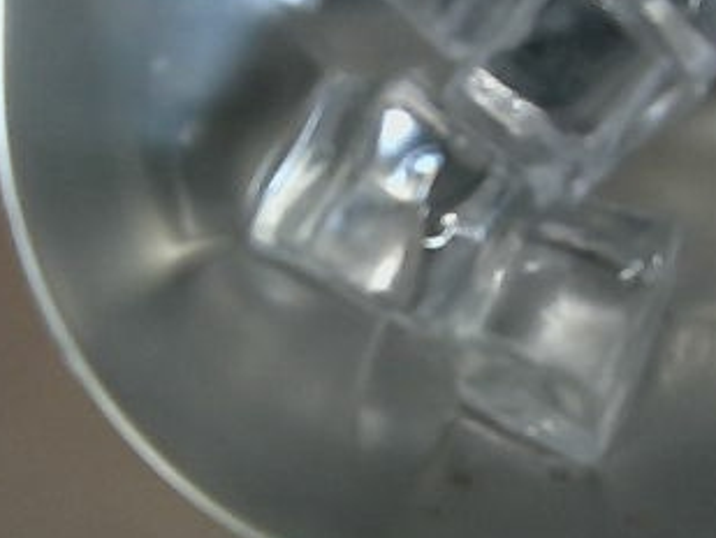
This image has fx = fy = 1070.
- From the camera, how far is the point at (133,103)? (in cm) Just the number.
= 11.2
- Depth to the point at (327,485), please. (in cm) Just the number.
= 10.1
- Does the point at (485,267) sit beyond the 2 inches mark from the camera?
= yes
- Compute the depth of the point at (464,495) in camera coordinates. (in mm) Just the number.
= 101
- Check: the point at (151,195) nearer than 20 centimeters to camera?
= yes
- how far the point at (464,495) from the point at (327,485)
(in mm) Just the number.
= 13
